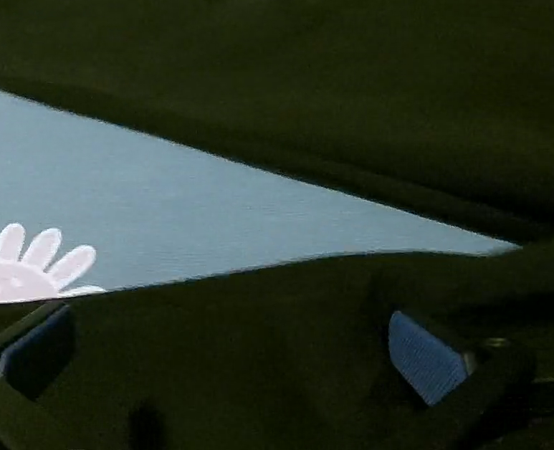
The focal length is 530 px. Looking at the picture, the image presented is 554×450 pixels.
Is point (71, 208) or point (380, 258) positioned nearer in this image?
point (380, 258)

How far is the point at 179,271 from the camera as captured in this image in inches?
8.76

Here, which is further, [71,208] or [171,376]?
[71,208]

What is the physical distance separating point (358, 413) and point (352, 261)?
58 mm

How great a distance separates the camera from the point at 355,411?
157 millimetres

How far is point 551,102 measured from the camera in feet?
0.741

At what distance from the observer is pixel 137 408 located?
0.177m

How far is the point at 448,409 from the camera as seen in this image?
0.245 ft

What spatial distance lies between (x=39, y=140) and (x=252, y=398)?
22.0 centimetres

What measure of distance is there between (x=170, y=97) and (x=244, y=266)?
0.122 meters

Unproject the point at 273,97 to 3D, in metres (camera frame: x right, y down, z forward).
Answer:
(-0.002, -0.065, 0.269)

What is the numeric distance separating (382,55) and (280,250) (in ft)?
0.421

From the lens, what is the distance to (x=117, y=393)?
0.181 m

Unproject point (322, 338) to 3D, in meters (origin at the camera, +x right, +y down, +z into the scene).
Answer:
(0.015, 0.038, 0.178)

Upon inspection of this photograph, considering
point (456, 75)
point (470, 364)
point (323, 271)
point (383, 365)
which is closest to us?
point (470, 364)

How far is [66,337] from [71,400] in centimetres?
7.2

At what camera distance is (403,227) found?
0.211m

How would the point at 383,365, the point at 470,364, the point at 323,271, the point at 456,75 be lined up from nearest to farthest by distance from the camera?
the point at 470,364, the point at 383,365, the point at 323,271, the point at 456,75

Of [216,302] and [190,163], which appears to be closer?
[216,302]

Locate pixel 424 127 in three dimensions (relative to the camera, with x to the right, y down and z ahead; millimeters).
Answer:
(65, -42, 227)

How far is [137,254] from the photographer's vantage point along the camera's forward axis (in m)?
0.233

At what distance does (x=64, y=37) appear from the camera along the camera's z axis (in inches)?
14.54

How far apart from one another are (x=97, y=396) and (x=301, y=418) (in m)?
0.075
